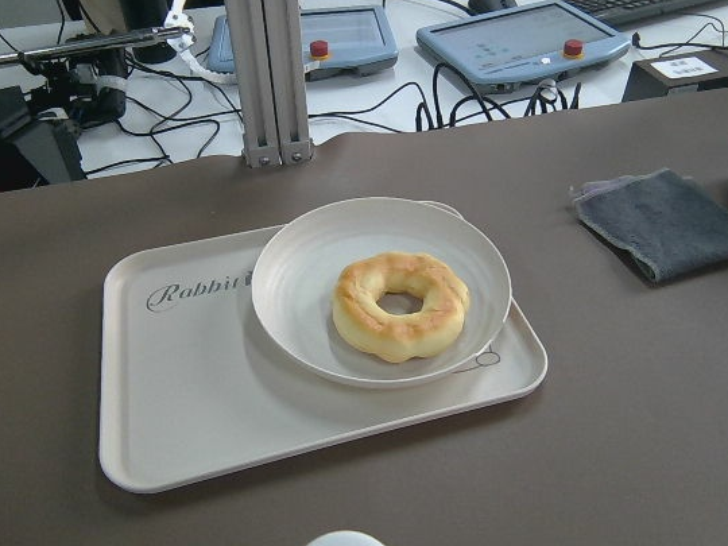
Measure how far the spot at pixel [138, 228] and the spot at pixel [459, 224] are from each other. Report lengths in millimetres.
roughly 288 millimetres
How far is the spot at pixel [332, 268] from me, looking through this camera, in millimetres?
Roughly 525 millimetres.
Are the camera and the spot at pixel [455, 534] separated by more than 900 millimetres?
no
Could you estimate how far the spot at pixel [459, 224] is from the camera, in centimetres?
It's about 53.4 centimetres away.
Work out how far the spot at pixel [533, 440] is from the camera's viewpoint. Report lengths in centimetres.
Roughly 41.3 centimetres from the viewpoint.
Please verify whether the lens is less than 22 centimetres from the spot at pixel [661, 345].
no
